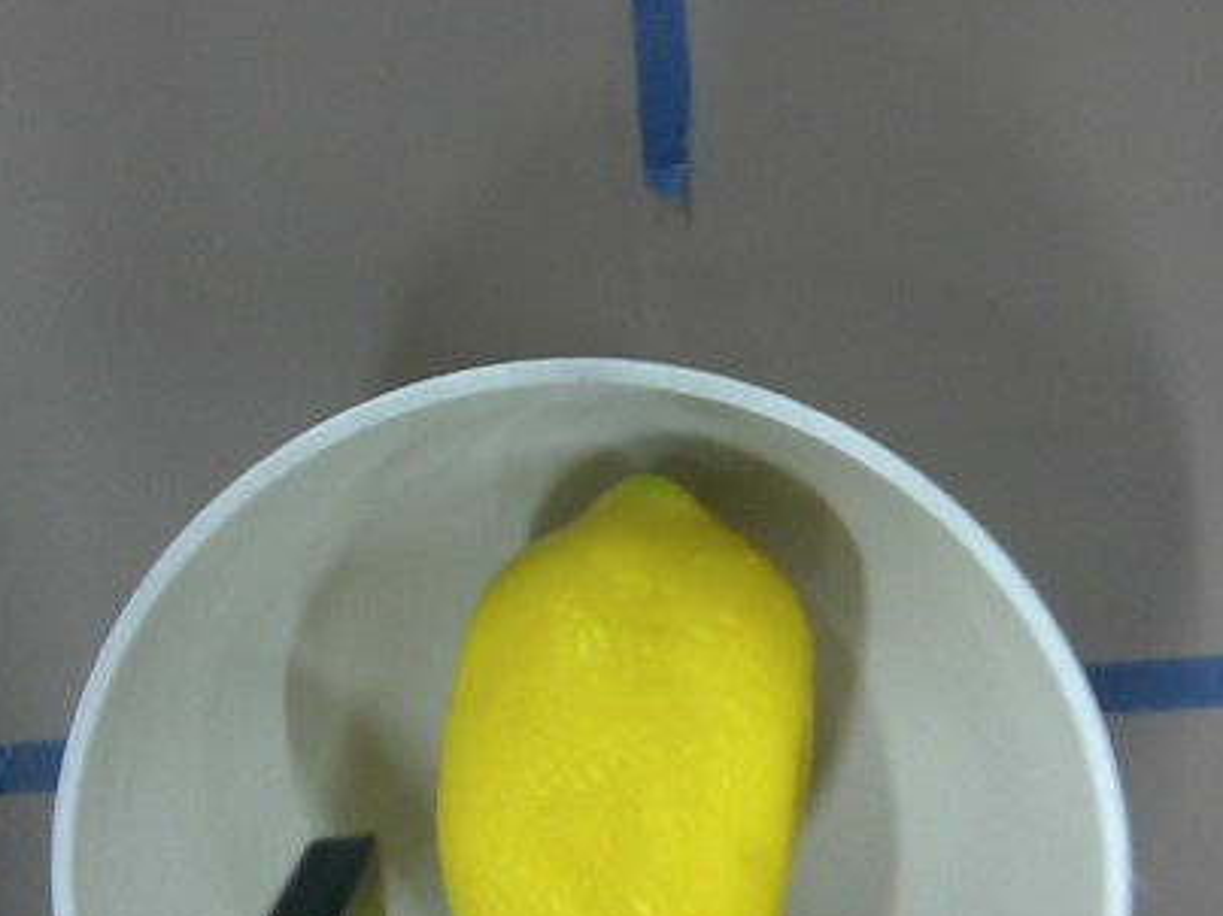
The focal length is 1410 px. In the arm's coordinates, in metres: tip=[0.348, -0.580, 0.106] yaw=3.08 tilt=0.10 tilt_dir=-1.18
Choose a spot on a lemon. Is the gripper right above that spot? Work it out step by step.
Lemon: pixel (623, 774)
Spot straight below the gripper: (796, 728)
Error right in the image ~ -0.025 m
Error up in the image ~ -0.004 m
Image right, in the arm's axes = (cos(yaw), sin(yaw)) = (cos(3.08), sin(3.08)) = (-0.998, 0.062)
Image up, in the arm's axes = (-sin(yaw), cos(yaw)) = (-0.062, -0.998)
Move = error right * image right + error up * image up = -0.025 * (-0.998, 0.062) + (-0.004) * (-0.062, -0.998) = (0.025, 0.002) m
New position = tip + move = (0.348, -0.580) + (0.025, 0.002) = (0.373, -0.578) m
Length of the move = sqrt(0.025**2 + 0.002**2) = 0.025 m
Lined up (within 0.02 m)? 0.025 >= 0.02, so no
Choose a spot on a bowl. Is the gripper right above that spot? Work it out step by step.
Bowl: pixel (265, 693)
Spot straight below the gripper: (796, 728)
Error right in the image ~ -0.088 m
Error up in the image ~ 0.001 m
Image right, in the arm's axes = (cos(yaw), sin(yaw)) = (cos(3.08), sin(3.08)) = (-0.998, 0.062)
Image up, in the arm's axes = (-sin(yaw), cos(yaw)) = (-0.062, -0.998)
Move = error right * image right + error up * image up = -0.088 * (-0.998, 0.062) + 0.001 * (-0.062, -0.998) = (0.088, -0.006) m
New position = tip + move = (0.348, -0.580) + (0.088, -0.006) = (0.436, -0.586) m
Length of the move = sqrt(0.088**2 + (-0.006)**2) = 0.088 m
Lined up (within 0.02 m)? 0.088 >= 0.02, so no
